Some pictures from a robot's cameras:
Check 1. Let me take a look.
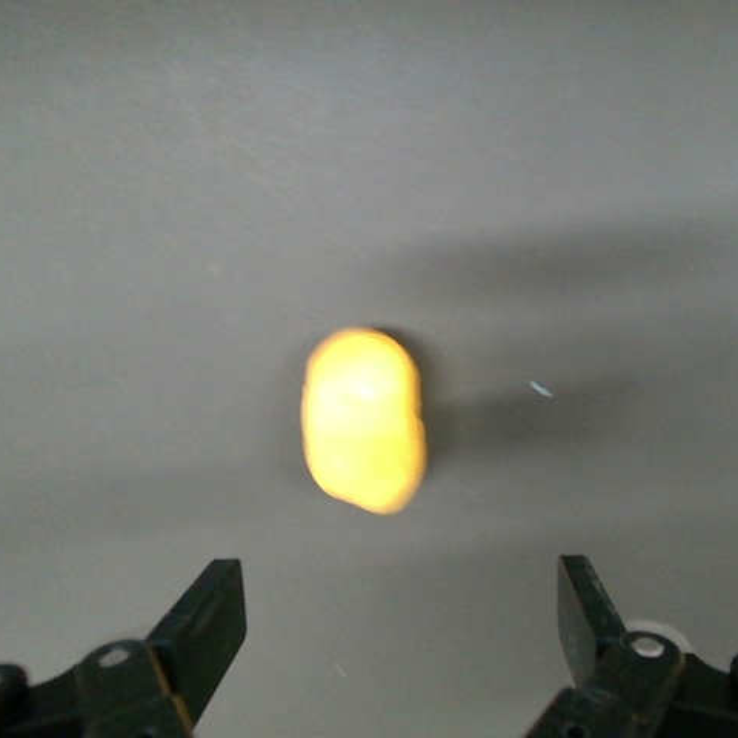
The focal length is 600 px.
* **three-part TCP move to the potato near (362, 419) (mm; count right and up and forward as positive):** (-26, 33, 113)
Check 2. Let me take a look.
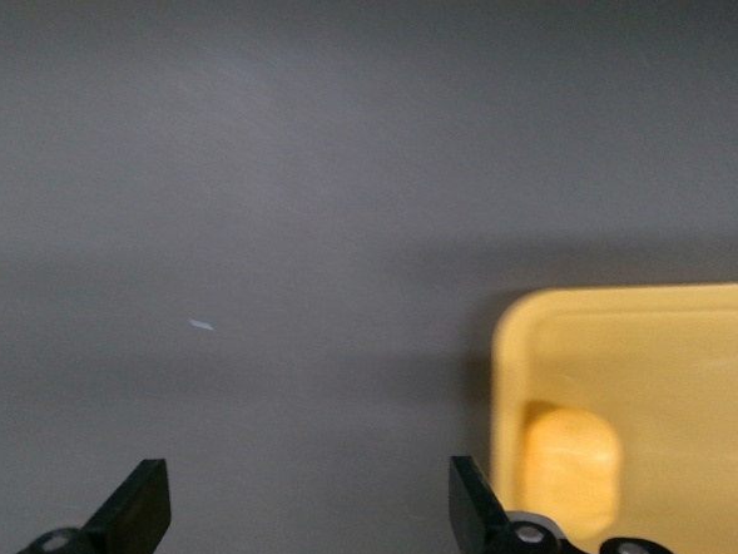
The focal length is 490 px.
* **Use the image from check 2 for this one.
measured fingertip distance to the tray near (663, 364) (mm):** 278
